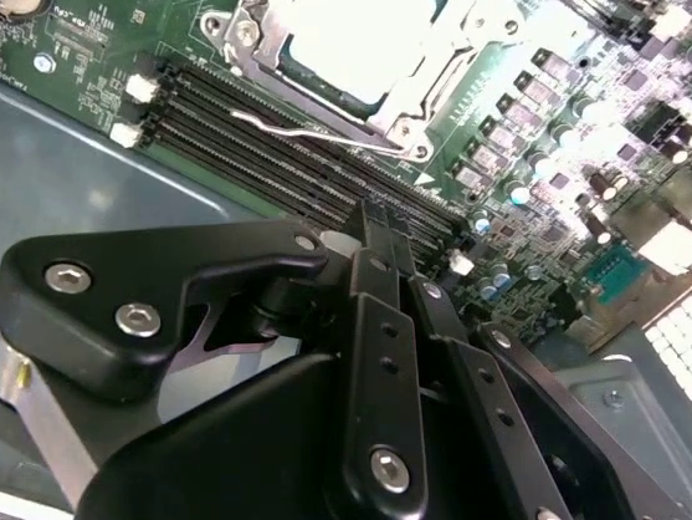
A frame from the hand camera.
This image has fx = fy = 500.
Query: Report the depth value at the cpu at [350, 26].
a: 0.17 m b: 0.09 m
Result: a
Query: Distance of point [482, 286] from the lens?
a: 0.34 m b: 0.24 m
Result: b
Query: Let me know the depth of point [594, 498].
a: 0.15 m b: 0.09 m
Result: b
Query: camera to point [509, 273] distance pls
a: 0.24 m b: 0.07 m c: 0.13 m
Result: a
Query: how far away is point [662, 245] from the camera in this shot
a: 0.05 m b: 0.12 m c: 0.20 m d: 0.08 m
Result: c
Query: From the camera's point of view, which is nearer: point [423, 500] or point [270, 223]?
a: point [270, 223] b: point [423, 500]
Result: b
